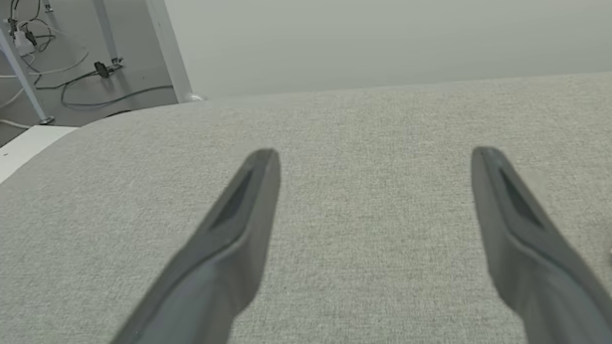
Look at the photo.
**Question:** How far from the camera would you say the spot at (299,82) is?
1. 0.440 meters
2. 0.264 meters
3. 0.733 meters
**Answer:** 3

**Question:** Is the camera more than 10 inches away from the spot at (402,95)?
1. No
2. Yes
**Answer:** 2

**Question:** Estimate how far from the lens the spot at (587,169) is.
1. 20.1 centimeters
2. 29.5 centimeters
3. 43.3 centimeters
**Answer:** 2

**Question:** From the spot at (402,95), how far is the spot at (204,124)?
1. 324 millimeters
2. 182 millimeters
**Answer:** 2

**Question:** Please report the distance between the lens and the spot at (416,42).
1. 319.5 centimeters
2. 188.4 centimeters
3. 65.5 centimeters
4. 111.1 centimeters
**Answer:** 3

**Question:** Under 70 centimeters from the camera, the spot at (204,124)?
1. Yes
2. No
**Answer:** 1

